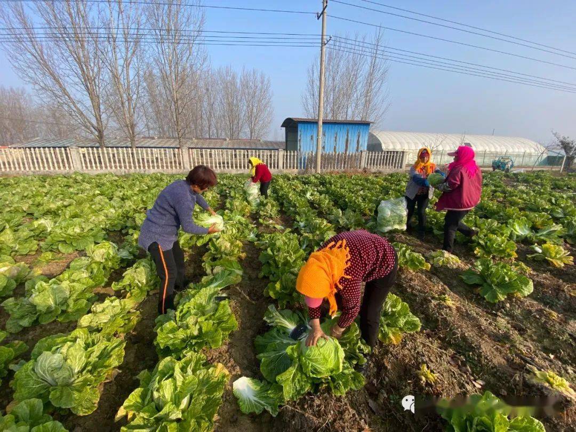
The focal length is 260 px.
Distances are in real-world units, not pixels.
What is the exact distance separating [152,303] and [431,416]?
11.8 feet

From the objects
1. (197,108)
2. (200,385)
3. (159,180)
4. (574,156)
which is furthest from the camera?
(197,108)

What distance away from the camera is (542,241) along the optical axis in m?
5.59

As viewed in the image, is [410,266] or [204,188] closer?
[204,188]

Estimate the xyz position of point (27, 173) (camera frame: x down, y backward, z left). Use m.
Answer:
(-2.68, -15.91, 16.25)

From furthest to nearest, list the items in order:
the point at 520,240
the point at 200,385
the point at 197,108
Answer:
the point at 197,108 → the point at 520,240 → the point at 200,385

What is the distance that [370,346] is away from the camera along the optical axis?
266 cm

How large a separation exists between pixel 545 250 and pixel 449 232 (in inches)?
72.3

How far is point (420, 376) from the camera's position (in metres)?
2.46

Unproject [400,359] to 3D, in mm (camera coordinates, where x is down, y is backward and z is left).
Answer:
(1510, -2680, -1179)

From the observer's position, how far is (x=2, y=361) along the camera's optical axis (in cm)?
250

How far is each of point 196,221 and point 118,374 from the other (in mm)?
2827

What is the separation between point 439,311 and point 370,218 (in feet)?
13.3

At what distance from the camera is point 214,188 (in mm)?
11203

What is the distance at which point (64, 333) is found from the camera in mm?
3232

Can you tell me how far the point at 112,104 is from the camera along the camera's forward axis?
726 inches

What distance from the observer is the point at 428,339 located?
298 cm

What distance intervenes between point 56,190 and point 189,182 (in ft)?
30.9

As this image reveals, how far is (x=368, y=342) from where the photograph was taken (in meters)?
2.64

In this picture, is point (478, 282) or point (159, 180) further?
point (159, 180)

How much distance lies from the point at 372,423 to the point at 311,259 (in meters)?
1.56

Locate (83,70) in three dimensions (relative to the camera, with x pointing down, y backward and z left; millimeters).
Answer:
(-9633, -16844, 13507)

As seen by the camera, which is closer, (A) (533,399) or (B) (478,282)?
(A) (533,399)
